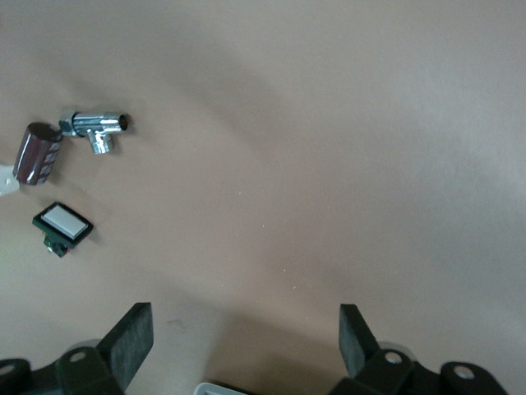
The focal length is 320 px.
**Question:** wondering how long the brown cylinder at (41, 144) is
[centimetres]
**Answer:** 6 centimetres, roughly.

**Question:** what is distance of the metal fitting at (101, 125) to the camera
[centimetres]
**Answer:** The depth is 29 centimetres.

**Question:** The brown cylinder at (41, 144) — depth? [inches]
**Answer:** 12 inches or so.

